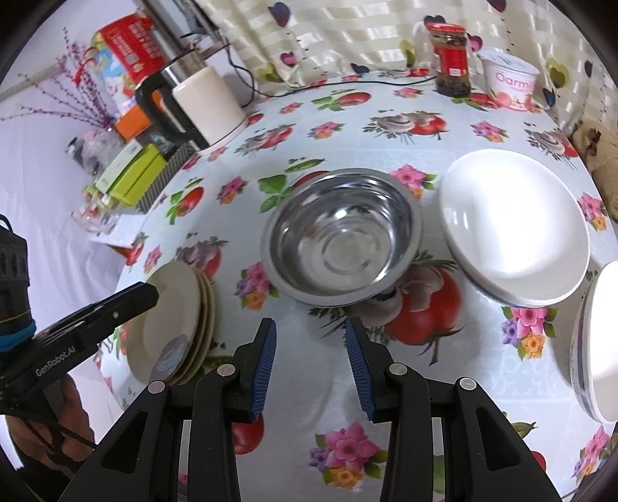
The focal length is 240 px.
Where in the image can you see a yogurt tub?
[510, 81]

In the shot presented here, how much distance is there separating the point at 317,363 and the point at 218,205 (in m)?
0.265

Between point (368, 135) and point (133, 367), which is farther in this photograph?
point (368, 135)

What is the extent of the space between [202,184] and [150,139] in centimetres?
40.5

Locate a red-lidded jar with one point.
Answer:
(452, 58)

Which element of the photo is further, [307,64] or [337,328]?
[307,64]

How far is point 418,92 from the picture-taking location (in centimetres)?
30.7

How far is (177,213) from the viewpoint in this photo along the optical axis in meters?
0.375

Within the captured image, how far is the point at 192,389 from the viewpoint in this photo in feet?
0.228

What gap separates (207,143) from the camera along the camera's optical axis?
432 mm

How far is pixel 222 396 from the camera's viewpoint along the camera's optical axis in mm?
63

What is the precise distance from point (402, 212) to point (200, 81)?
45.5 centimetres

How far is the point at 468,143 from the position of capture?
0.215m

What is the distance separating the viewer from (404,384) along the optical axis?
6.6 centimetres

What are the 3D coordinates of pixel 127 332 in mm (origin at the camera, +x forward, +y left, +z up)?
(232, 235, -90)

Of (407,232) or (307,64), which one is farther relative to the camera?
(307,64)

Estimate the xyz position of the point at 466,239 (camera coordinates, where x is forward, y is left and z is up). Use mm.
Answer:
(120, -95, 14)

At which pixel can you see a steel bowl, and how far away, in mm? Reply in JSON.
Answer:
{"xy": [340, 239], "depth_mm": 217}

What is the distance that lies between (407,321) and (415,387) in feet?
0.340

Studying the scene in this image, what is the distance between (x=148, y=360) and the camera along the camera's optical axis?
0.204m
